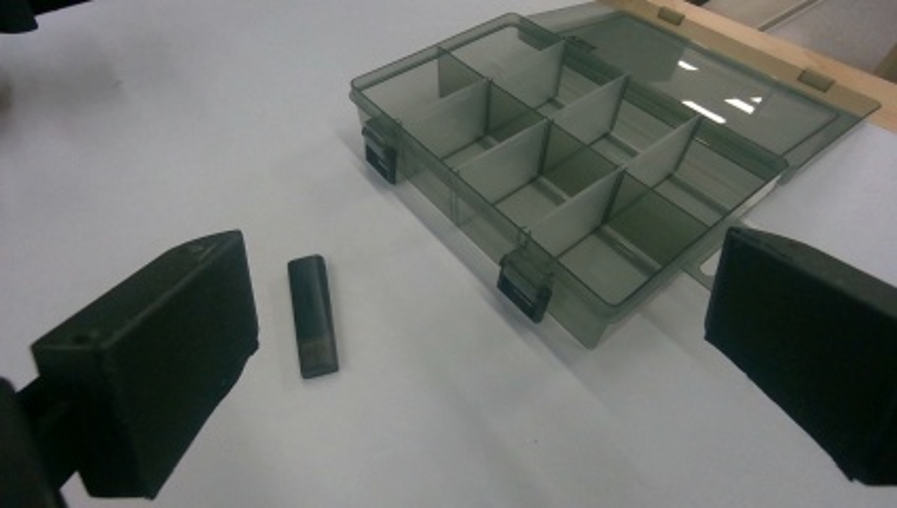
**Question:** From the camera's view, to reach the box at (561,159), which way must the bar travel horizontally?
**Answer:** right

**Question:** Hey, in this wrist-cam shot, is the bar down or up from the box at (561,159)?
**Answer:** down

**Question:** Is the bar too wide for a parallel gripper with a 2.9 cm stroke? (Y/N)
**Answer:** N

